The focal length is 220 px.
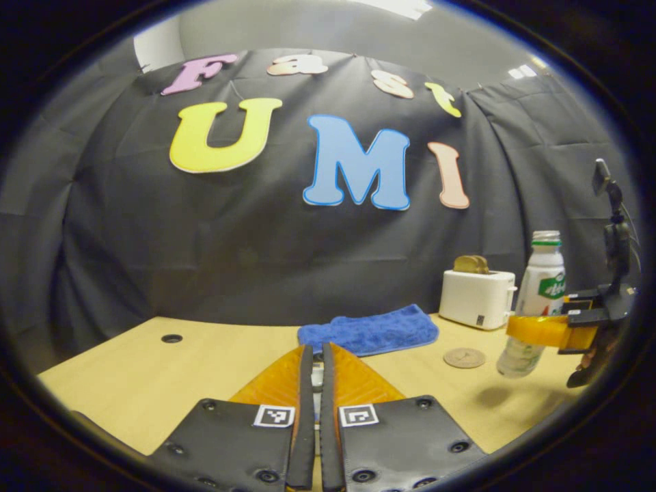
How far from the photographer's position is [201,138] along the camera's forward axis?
50.6cm

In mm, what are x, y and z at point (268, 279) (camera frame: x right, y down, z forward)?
(-160, 103, 572)

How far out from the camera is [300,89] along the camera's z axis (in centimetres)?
59.8

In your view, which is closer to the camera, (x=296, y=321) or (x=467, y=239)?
(x=296, y=321)

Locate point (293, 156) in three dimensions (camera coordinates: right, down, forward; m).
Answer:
(-0.096, -0.289, 0.577)

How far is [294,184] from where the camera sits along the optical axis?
22.74 inches

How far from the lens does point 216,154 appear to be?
1.706 feet

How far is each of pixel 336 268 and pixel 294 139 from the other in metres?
0.449

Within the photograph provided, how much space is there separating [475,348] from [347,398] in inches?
19.88

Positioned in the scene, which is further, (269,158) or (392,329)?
(269,158)

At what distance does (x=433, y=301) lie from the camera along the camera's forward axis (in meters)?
0.677

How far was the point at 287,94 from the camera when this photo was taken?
58.6 cm

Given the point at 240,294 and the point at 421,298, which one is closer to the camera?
the point at 240,294

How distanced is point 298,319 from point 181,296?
1.183ft

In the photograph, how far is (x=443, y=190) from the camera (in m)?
0.682

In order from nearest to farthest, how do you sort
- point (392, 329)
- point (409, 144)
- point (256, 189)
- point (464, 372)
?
point (464, 372) < point (392, 329) < point (256, 189) < point (409, 144)

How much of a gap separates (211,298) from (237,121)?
2.030ft

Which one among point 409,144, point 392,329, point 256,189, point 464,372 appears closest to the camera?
point 464,372

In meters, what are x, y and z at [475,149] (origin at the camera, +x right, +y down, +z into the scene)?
(0.680, -0.502, 0.735)

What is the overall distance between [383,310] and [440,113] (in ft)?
3.199

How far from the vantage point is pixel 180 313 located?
544mm

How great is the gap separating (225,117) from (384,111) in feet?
1.824

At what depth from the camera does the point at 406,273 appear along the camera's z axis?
0.649 meters
